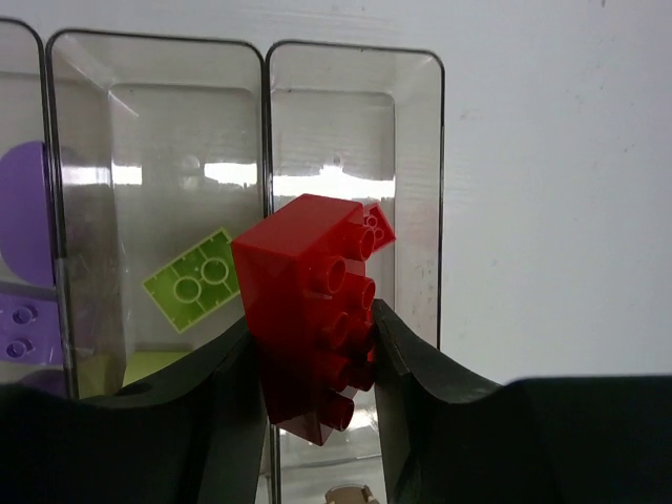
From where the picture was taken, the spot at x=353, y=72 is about 233 mm away.
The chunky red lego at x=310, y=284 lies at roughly 100 mm from the camera.
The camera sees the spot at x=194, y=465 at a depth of 63 mm.
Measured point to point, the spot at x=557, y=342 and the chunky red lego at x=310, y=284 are 247 mm apart.
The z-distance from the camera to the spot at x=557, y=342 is 283 mm.
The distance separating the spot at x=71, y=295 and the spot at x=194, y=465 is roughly 159 mm.
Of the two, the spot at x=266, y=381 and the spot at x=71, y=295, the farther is the spot at x=71, y=295.
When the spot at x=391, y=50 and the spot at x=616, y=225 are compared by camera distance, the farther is the spot at x=616, y=225.
